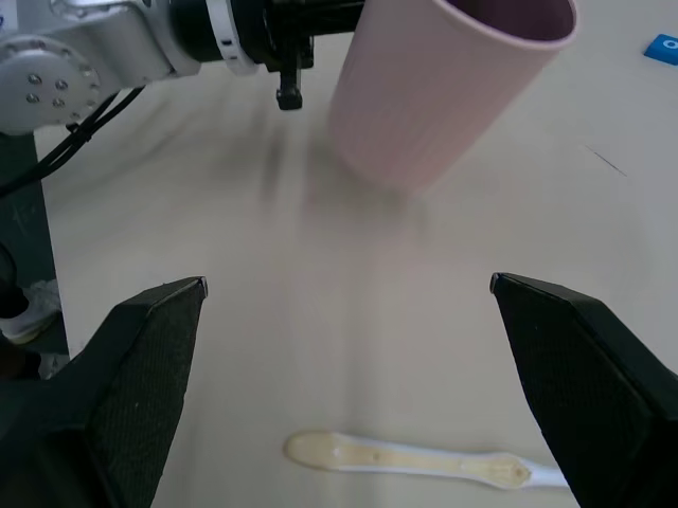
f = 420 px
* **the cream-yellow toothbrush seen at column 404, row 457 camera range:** 21.5 centimetres
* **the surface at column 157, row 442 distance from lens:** 7.1 centimetres
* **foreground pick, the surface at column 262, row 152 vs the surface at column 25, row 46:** the surface at column 25, row 46
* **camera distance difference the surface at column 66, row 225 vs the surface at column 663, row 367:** 20.9 centimetres
